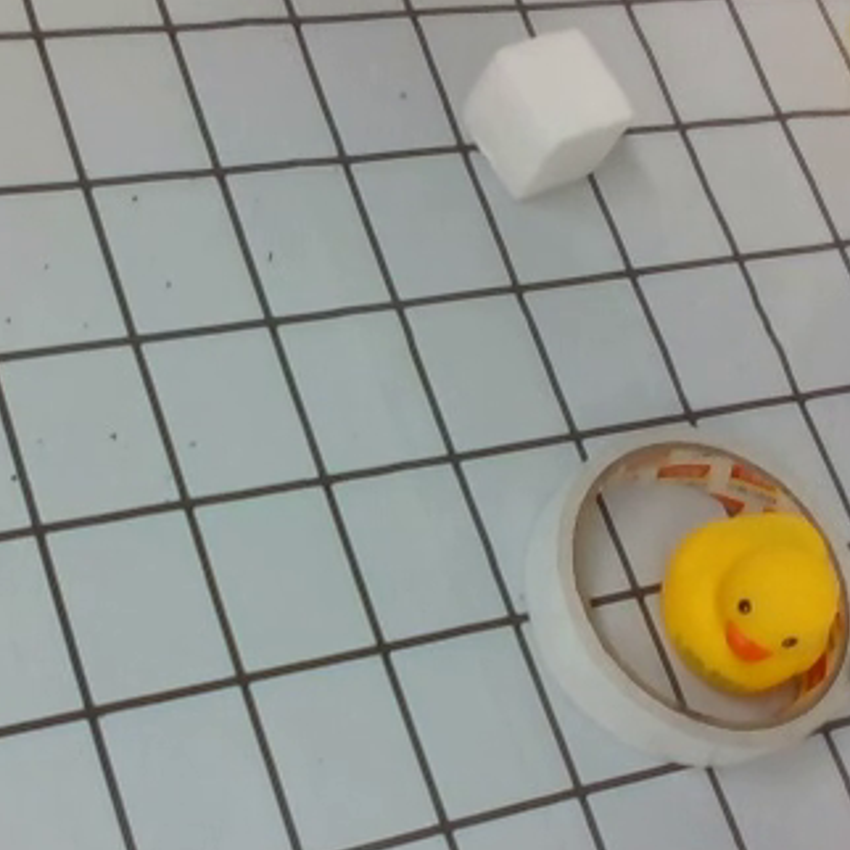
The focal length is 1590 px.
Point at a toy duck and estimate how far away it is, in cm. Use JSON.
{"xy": [753, 589], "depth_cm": 38.1}
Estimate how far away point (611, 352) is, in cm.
40.9
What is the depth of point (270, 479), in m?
0.37
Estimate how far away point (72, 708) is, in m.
0.34
